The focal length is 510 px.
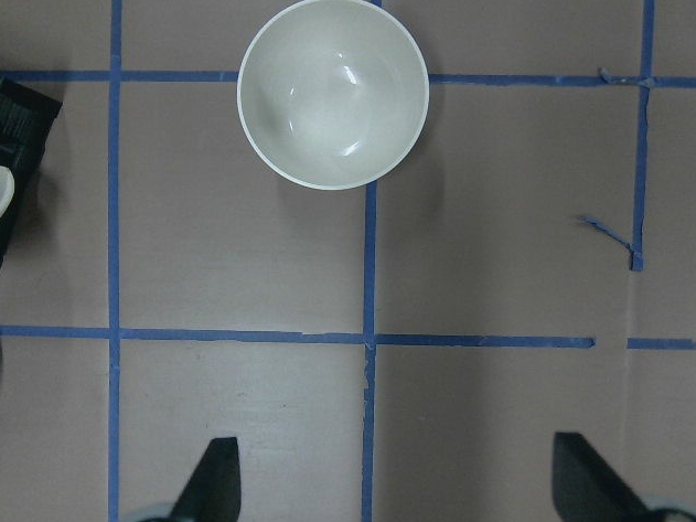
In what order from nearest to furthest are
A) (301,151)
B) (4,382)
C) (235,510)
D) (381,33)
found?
(235,510) → (381,33) → (301,151) → (4,382)

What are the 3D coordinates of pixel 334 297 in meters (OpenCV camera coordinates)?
(-0.012, 0.034, 0.477)

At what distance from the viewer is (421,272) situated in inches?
18.66

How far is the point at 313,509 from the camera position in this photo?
0.484m

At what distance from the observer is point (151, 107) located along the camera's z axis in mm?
476

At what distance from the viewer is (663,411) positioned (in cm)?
47.0

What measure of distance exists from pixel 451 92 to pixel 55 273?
406mm

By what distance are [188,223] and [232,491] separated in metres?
0.374

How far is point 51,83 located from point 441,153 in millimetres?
369

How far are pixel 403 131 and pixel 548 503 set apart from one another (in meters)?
0.368

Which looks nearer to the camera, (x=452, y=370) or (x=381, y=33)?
(x=381, y=33)

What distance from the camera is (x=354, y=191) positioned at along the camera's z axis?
0.473 metres

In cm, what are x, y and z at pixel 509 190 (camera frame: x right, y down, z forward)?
(14.8, -6.5, 46.9)

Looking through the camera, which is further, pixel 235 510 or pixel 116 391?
pixel 116 391

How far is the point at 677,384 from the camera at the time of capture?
46.9 centimetres

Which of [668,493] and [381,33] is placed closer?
[381,33]

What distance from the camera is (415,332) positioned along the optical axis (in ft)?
1.561

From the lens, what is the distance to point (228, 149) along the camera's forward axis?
1.561ft

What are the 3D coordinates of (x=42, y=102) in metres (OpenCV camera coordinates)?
(-0.276, -0.143, 0.463)

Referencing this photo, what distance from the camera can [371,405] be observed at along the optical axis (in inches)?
18.87

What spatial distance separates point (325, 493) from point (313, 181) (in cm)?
29.2

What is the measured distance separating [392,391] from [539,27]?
36.0 cm

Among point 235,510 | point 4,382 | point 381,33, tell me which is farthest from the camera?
point 4,382
